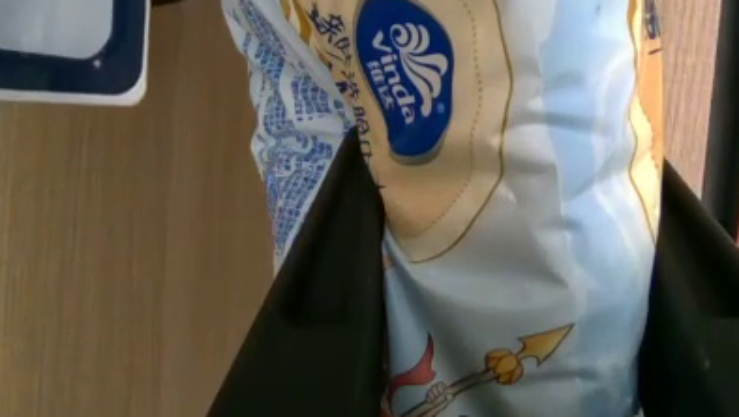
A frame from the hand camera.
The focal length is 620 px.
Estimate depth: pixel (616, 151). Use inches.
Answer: Approximately 3.1 inches.
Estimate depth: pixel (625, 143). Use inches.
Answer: Approximately 3.1 inches.
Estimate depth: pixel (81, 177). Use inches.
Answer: Approximately 10.6 inches.
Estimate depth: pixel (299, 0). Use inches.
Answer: Approximately 3.4 inches.
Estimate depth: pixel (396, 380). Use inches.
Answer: Approximately 3.7 inches.
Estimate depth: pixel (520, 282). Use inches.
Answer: Approximately 3.2 inches.
